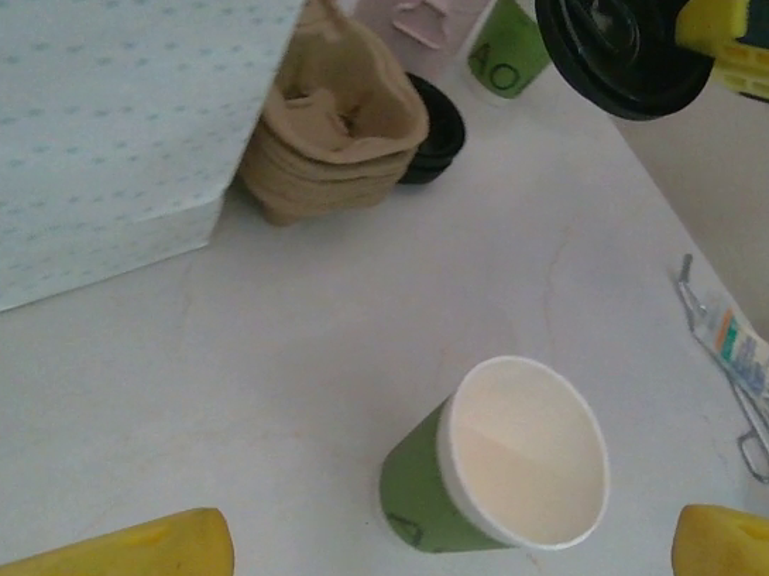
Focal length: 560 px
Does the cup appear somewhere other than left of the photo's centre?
yes
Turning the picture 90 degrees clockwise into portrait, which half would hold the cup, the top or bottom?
bottom
